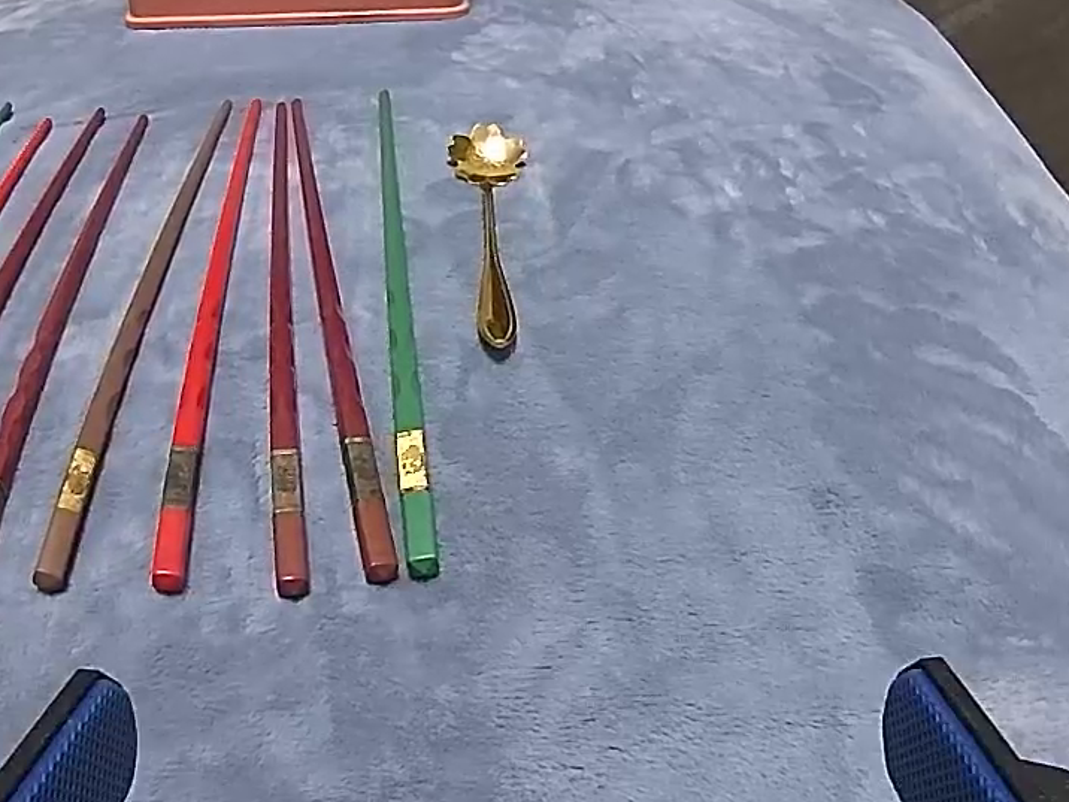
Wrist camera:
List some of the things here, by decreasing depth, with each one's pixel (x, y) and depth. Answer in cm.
1. gold spoon: [485, 157]; 32.0 cm
2. red chopstick: [369, 507]; 21.5 cm
3. red chopstick: [287, 493]; 21.5 cm
4. green chopstick: [420, 545]; 20.5 cm
5. red chopstick: [175, 520]; 20.5 cm
6. brown chopstick: [58, 547]; 19.7 cm

